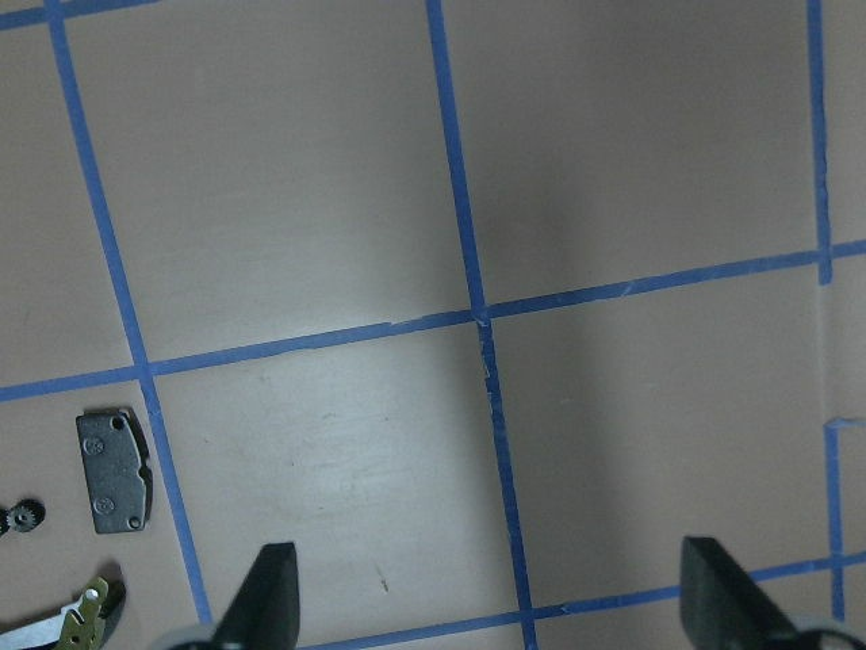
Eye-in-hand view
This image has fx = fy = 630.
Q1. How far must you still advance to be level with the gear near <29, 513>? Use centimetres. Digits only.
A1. 27.4

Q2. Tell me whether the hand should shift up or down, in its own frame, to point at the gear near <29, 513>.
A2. down

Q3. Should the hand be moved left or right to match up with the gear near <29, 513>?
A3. left

